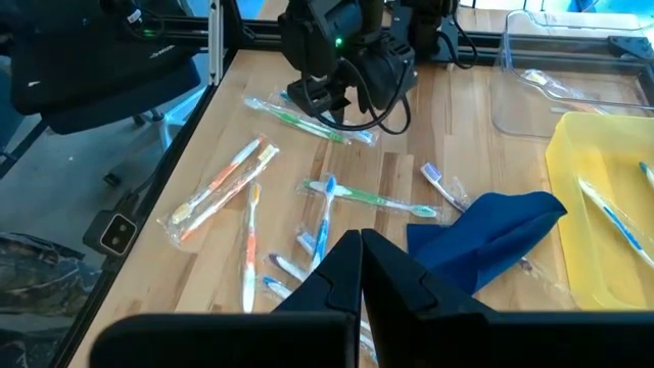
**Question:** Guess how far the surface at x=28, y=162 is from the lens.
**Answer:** 65.1 inches

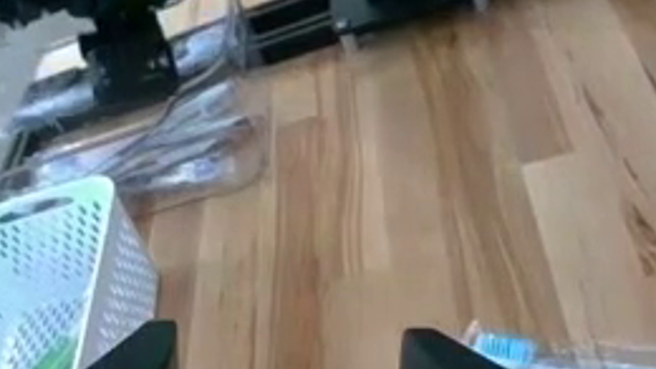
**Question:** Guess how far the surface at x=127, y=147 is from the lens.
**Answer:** 25.0 inches

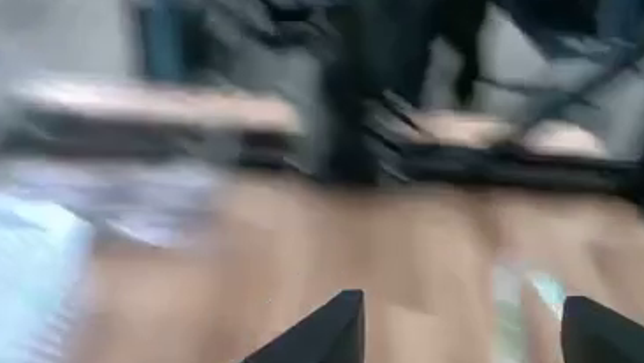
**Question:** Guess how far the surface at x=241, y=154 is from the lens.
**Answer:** 26.7 inches

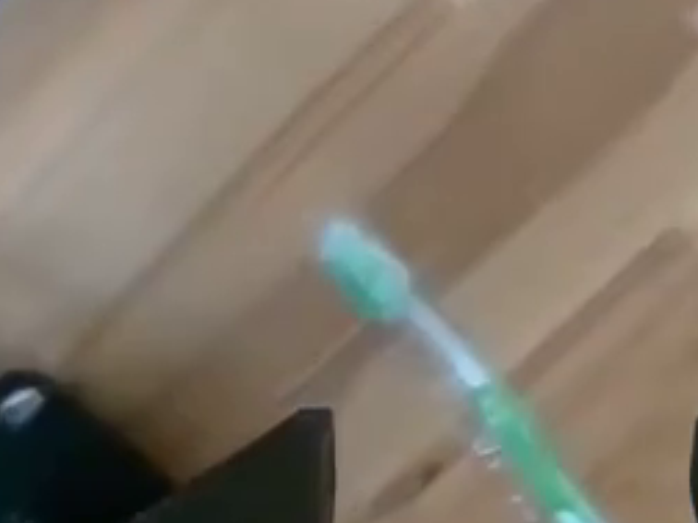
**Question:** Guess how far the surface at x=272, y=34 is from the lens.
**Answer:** 9.7 inches

